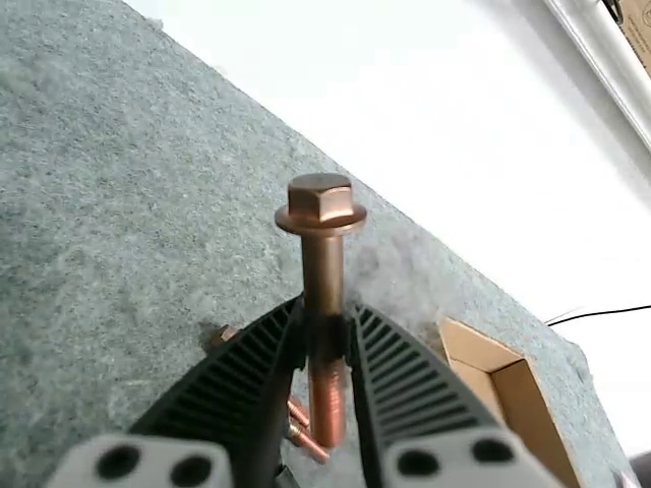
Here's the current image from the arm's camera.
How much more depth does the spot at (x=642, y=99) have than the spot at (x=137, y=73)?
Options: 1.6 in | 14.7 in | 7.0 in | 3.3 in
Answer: 3.3 in
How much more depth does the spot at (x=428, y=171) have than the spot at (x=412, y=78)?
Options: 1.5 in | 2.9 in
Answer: 2.9 in
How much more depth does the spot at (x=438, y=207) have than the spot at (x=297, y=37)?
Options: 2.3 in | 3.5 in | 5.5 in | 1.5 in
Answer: 5.5 in
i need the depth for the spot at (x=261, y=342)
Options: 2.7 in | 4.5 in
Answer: 4.5 in
